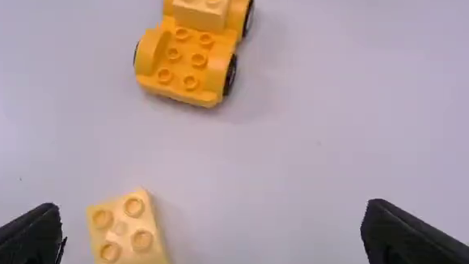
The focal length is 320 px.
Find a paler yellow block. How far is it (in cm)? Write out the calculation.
Position in the image: (126, 241)
Endpoints: (94, 257), (162, 236)
Size in pixels = √((162 − 94)² + (257 − 236)²) = 71 px
Actual size ≈ 3.2 cm
Depth = focal length × actual size / size in pixels = 320 × 3.2 / 71 = 14.4 cm
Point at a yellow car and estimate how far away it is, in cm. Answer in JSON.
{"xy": [183, 59], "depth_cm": 19.7}
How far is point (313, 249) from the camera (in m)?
0.169
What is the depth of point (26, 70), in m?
0.219
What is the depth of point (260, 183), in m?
0.184
